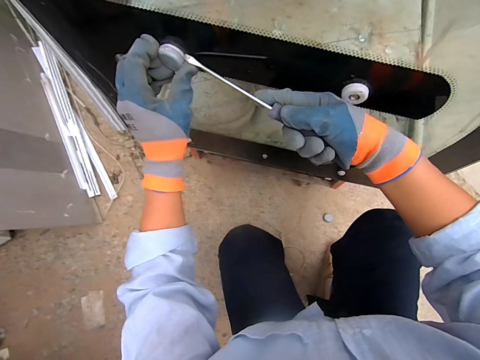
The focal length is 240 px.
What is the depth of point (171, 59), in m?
0.291
